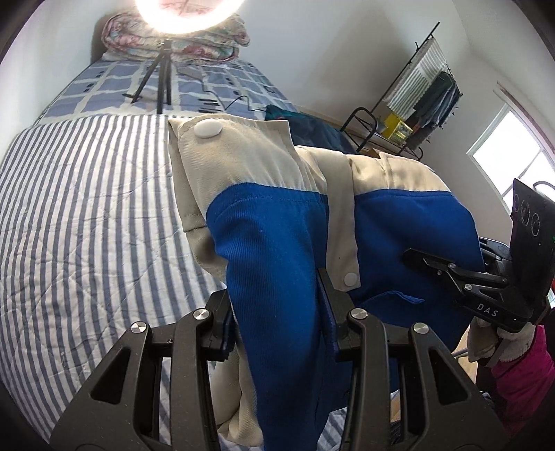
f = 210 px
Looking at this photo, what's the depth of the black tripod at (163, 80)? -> 15.0 inches
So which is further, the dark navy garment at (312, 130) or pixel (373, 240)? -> the dark navy garment at (312, 130)
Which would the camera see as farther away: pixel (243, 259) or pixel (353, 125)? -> pixel (353, 125)
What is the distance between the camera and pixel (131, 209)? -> 10.5 inches
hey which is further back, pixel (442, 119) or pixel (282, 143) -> pixel (442, 119)
